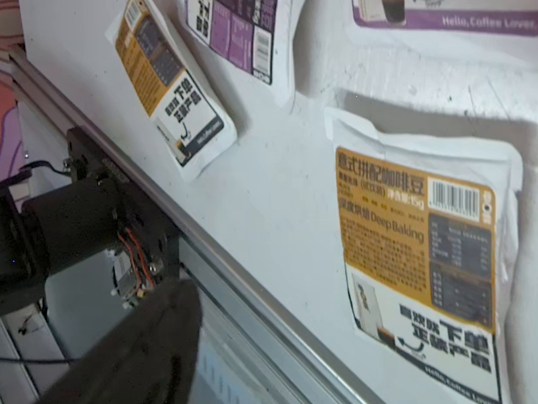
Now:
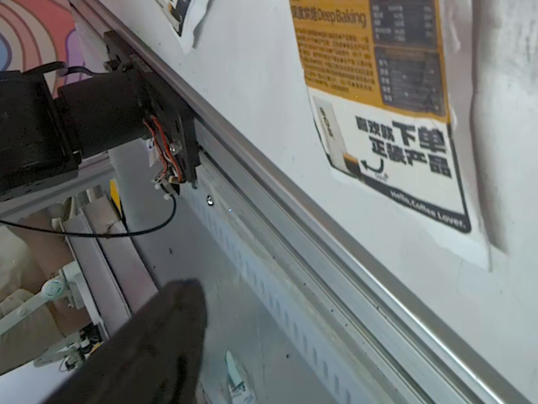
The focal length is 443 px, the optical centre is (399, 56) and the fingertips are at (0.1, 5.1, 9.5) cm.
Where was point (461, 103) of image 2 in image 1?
[502, 315]
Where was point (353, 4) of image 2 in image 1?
[411, 223]
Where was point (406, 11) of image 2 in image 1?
[464, 245]
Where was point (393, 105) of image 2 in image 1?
[442, 308]
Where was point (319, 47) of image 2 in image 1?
[368, 240]
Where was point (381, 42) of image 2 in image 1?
[437, 260]
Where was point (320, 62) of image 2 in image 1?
[367, 252]
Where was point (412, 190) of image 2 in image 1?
[449, 372]
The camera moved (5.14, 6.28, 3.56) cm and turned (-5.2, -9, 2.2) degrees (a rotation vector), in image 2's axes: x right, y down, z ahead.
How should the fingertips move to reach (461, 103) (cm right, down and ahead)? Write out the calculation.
In image 1: (502, 315)
Lens distortion: small, but non-square pixels can throw off triangulation
Depth ≈ 13.6 cm
Right of the camera = (x − centre x) × depth / focal length = (461 − 399) × 13.6 / 443 = 1.9 cm
Down from the camera = (y − centre y) × depth / focal length = (103 − 56) × 13.6 / 443 = 1.4 cm
Offset = (right, down, depth) − fingertips = (1.9, 1.4, 13.6) − (0.1, 5.1, 9.5) = (1.8, -3.7, 4.1) cm
If I closed now, would that point be between the fingertips? no
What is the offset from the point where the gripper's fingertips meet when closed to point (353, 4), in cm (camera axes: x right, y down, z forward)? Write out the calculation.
In image 1: (411, 223)
Lens distortion: small, but non-square pixels can throw off triangulation
Depth ≈ 15.1 cm
Right of the camera ≈ -1.6 cm
Down from the camera ≈ -1.6 cm
Offset = (right, down, depth) − fingertips = (-1.6, -1.6, 15.1) − (0.1, 5.1, 9.5) = (-1.7, -6.7, 5.6) cm
If I closed now, would that point be between the fingertips? no
